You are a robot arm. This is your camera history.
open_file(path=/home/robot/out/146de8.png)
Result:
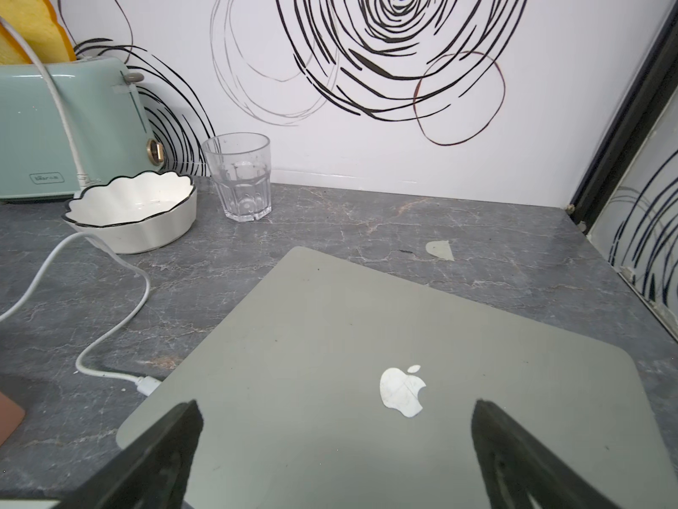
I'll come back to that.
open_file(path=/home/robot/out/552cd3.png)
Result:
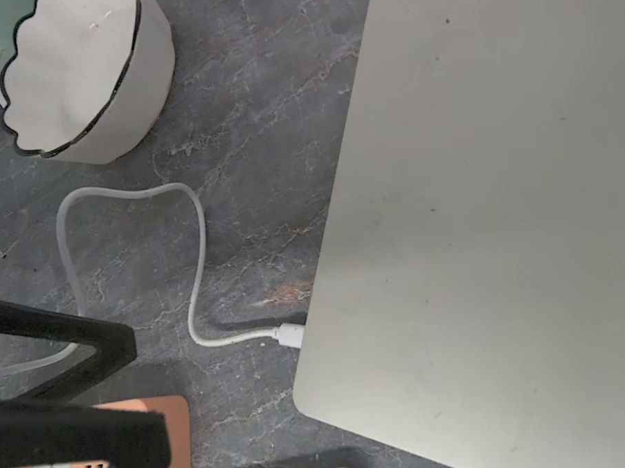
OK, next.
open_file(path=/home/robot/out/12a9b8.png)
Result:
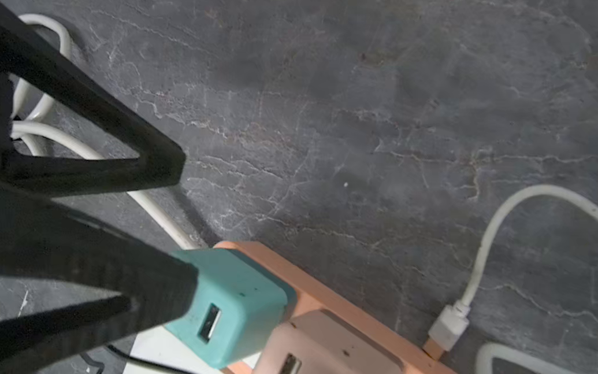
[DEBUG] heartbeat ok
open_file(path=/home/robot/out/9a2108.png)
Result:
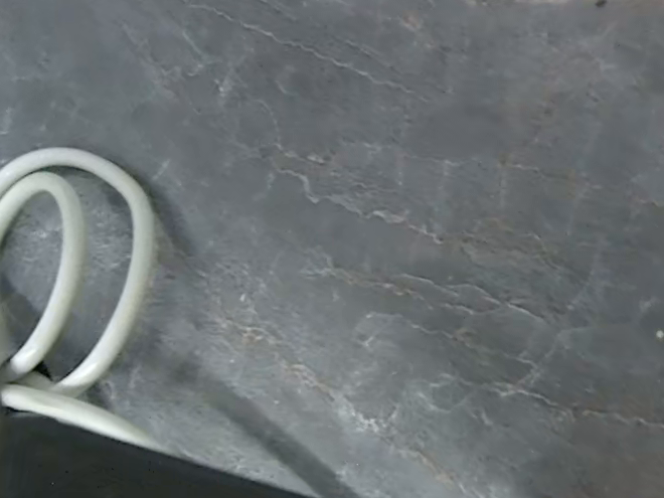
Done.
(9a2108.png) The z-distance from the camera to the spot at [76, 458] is 0.10 m.
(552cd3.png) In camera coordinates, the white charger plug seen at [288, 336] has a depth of 0.23 m.
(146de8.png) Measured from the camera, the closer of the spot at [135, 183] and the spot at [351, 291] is the spot at [351, 291].
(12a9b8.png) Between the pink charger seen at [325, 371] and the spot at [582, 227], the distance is 0.12 m.
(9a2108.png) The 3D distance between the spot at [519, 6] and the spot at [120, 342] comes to 0.19 m.
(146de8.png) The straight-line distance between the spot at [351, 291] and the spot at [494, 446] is 0.19 m.
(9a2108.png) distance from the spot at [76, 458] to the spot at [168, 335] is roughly 0.19 m
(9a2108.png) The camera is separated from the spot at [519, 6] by 0.22 m.
